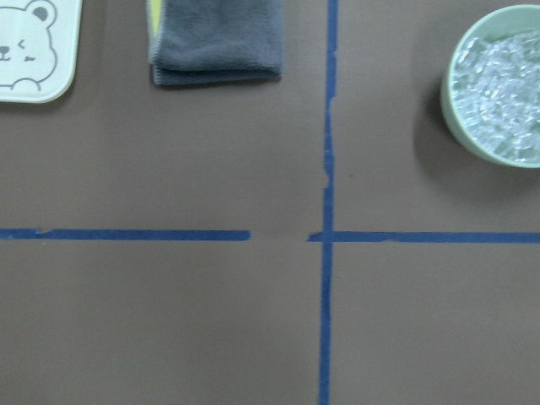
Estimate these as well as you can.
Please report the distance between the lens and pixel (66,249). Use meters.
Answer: roughly 0.361 meters
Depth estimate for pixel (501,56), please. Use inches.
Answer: roughly 13.3 inches
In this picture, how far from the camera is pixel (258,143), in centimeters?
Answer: roughly 36.9 centimeters
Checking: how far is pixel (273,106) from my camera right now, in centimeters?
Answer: roughly 37.1 centimeters
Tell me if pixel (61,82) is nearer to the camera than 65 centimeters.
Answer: yes
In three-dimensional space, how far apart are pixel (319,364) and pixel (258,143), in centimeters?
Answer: roughly 21.2 centimeters
